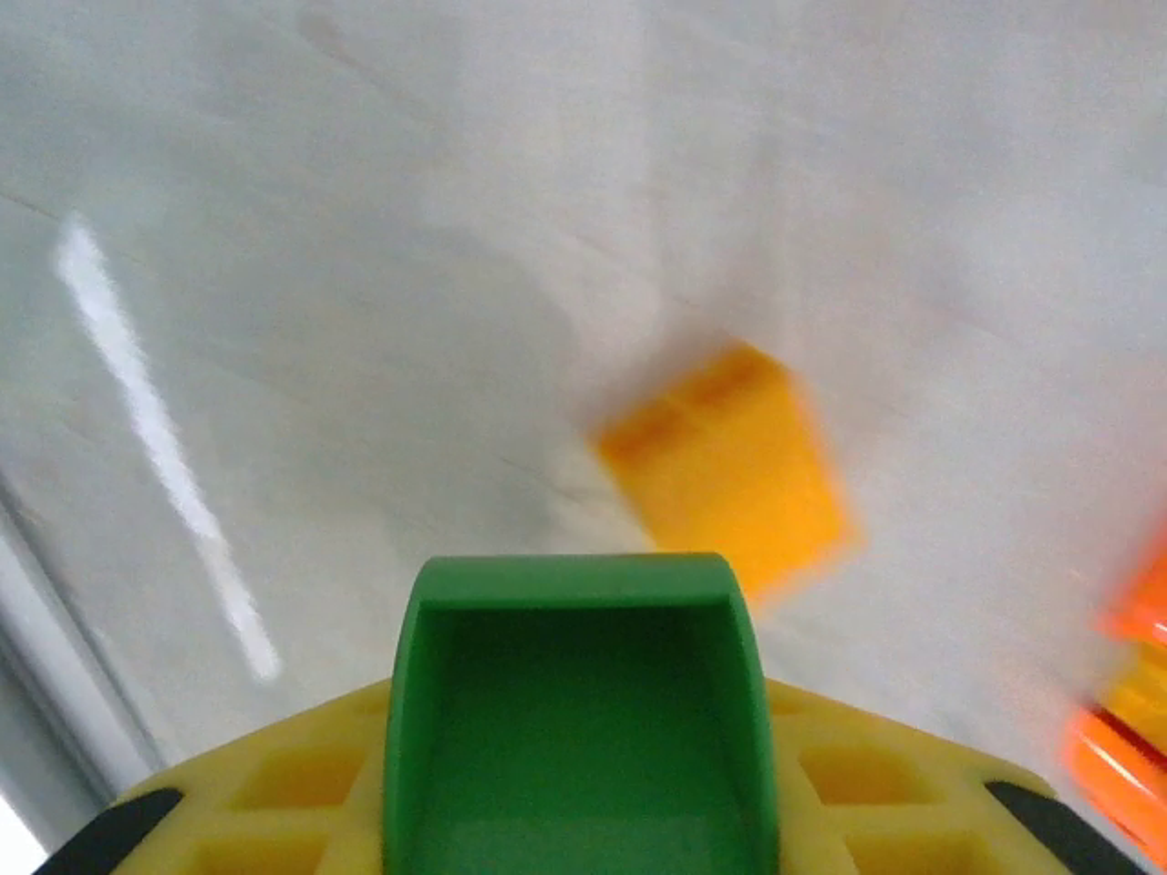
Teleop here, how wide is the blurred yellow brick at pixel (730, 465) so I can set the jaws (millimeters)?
31 millimeters.
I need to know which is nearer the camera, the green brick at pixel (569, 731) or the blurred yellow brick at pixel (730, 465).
The green brick.
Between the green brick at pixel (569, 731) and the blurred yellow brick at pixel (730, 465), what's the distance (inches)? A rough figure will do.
2 inches.
